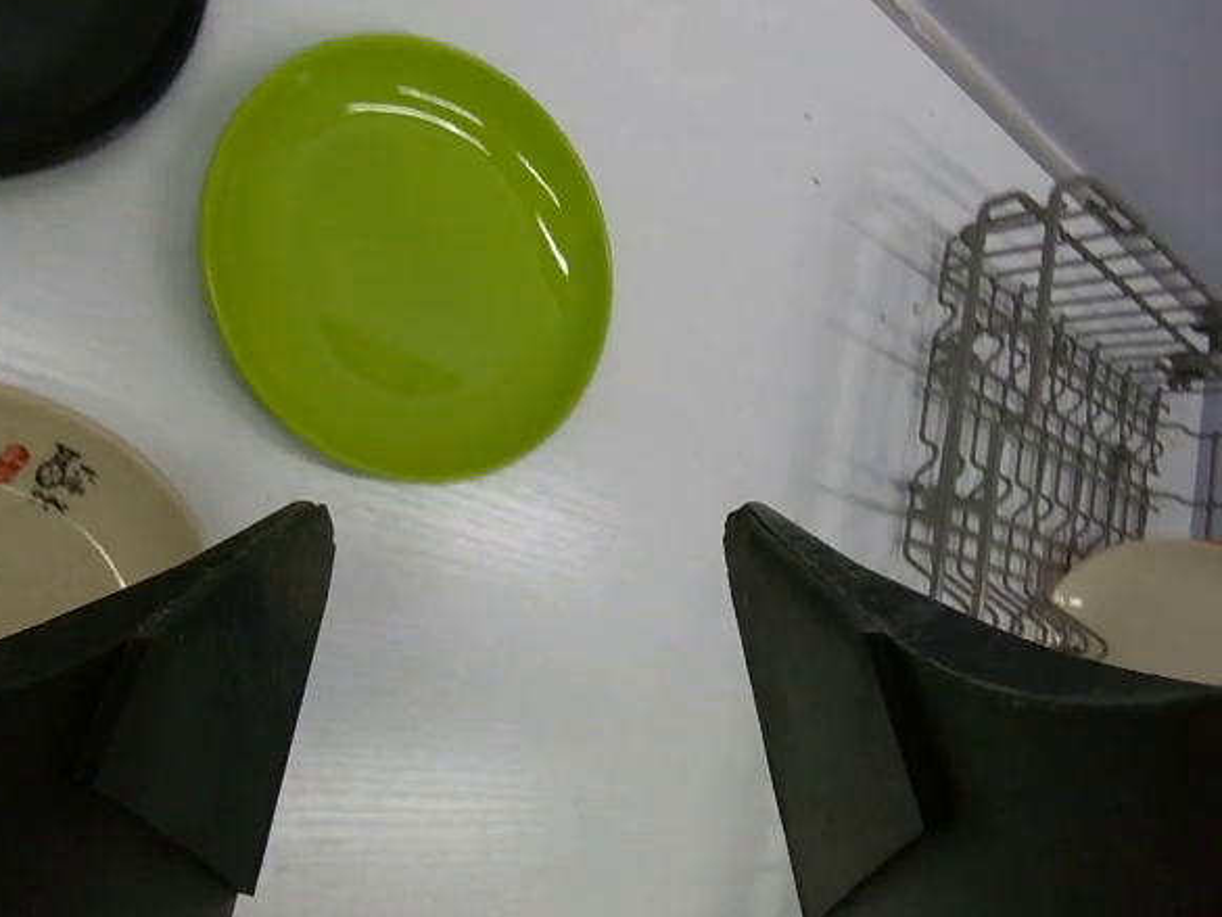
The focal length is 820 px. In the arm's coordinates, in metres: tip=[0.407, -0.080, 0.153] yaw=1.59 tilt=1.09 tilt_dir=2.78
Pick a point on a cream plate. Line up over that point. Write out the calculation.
Cream plate: pixel (26, 512)
Where the gripper would land: (292, 510)
Error right in the picture: about -0.073 m
Error up in the picture: about 0.001 m
Picture right, in the arm's axes = (cos(yaw), sin(yaw)) = (cos(1.59), sin(1.59)) = (-0.019, 1.000)
Picture up, in the arm's axes = (-sin(yaw), cos(yaw)) = (-1.000, -0.019)
Move = error right * picture right + error up * picture up = -0.073 * (-0.019, 1.000) + 0.001 * (-1.000, -0.019) = (0.000, -0.073) m
Target = tip + move = (0.407, -0.080) + (0.000, -0.073) = (0.407, -0.153) m
Length of the move = sqrt(0.000^2 + (-0.073)^2) = 0.073 m
Already lined up (within 0.02 m)? 0.073 >= 0.02, so no
